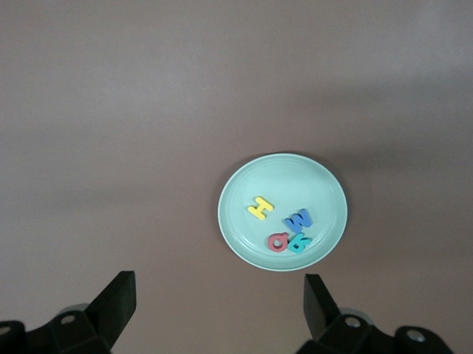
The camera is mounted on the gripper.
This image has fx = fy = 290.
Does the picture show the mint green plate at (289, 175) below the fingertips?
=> No.
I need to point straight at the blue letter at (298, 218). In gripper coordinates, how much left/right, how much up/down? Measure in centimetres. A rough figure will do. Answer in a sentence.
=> The in-plane displacement from the gripper axis to the blue letter at (298, 218) amounts to 11 cm right and 3 cm down.
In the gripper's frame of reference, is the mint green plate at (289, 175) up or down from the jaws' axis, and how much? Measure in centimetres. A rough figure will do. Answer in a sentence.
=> The up/down move of the end effector in its own frame that lines it up with the mint green plate at (289, 175) is 4 cm up.
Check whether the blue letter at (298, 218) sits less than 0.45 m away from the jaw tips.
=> yes
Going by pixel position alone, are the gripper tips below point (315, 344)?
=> No.
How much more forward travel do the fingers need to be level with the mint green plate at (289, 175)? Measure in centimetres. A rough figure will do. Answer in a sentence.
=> The approach-axis offset between the TCP and the mint green plate at (289, 175) is 29 cm.
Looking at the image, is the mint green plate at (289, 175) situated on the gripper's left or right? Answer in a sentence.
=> From the hand's current position, the mint green plate at (289, 175) is to the right.
